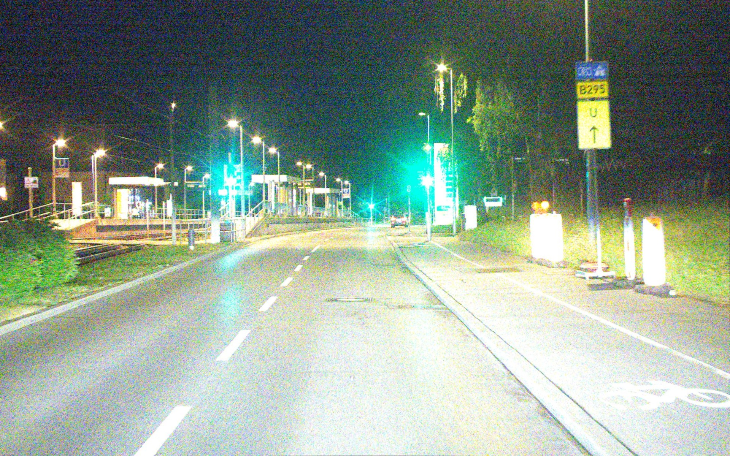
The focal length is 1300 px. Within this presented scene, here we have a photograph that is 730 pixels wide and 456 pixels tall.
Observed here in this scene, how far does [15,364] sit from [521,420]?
5.59 meters

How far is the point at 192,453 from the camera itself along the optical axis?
8290mm

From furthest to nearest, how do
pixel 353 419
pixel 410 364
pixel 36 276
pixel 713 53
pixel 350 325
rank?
pixel 713 53, pixel 36 276, pixel 350 325, pixel 410 364, pixel 353 419

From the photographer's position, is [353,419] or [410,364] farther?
[410,364]

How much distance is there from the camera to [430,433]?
29.8ft

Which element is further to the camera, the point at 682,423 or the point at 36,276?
the point at 36,276

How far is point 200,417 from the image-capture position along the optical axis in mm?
9768

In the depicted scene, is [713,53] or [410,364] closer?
[410,364]

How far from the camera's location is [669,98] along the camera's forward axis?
43.7 meters

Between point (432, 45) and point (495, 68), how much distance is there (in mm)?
12528

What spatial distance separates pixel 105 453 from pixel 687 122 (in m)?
36.4

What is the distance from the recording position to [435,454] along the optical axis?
834cm

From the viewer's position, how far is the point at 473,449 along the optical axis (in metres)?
8.53

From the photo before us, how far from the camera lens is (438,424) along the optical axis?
9586 mm

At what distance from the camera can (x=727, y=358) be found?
12441 mm

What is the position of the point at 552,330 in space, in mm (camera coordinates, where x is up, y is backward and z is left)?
(-1268, -15580, -2274)

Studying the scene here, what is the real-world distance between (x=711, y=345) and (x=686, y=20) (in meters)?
32.7

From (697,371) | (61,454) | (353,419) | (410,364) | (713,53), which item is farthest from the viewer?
(713,53)

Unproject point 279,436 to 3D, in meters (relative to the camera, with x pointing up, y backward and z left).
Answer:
(-1.48, -9.09, 0.58)

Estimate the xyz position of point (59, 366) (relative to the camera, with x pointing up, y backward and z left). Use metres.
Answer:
(-1.37, -12.53, 2.92)

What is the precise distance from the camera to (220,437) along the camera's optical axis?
8833 millimetres

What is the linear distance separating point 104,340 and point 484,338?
4.48m

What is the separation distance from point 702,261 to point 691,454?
1308cm
